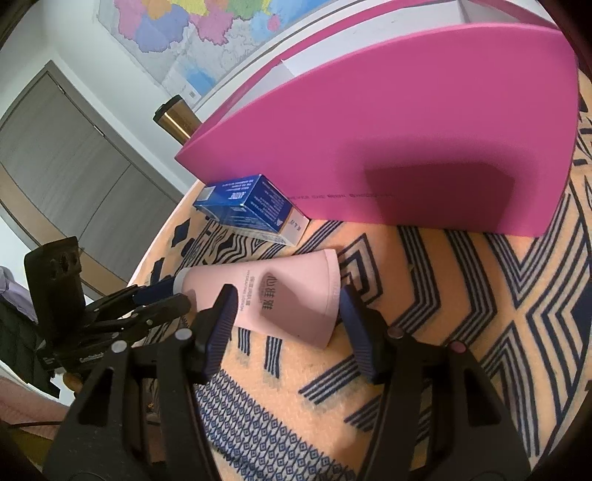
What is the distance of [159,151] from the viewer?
3.658 ft

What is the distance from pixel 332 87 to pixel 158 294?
0.235 meters

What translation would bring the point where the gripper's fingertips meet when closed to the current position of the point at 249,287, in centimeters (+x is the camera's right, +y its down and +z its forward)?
(-2.6, -0.1, 1.5)

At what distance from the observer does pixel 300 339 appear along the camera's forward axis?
0.124m

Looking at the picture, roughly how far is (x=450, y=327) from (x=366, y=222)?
0.091 m

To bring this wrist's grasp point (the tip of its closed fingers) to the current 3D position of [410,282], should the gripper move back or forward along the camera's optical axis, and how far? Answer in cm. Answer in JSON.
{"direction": "back", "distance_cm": 2.1}

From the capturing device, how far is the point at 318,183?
0.136m

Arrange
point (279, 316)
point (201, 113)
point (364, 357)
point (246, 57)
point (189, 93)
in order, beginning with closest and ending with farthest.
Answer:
point (364, 357) → point (279, 316) → point (246, 57) → point (189, 93) → point (201, 113)

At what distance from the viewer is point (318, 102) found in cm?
8.1

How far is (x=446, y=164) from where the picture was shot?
0.245 ft

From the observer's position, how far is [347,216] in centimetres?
15.6

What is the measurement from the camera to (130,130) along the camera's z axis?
1.052 meters

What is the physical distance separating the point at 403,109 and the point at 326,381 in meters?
0.131

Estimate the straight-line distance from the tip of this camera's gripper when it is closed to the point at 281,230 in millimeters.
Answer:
56

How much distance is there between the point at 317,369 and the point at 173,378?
0.083 meters

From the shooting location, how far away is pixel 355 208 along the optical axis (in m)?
0.142

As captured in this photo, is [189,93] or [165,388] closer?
[165,388]

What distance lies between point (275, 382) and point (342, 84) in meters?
0.156

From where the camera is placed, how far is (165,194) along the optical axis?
1316 millimetres

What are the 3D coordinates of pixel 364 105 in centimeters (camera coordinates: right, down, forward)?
(2.9, -4.8, 7.2)

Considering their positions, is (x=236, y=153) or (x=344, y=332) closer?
(x=344, y=332)

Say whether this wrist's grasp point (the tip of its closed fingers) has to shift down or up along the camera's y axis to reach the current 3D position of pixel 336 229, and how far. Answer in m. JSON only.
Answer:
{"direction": "up", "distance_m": 0.039}

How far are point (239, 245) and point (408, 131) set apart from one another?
19.5cm

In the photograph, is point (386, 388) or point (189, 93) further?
point (189, 93)

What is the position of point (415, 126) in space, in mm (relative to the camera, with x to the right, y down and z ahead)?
(48, -39, 69)

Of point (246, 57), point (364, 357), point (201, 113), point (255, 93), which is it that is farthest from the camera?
point (201, 113)

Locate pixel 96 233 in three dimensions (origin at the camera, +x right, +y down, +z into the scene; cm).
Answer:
(-114.8, 0.4, 101.3)
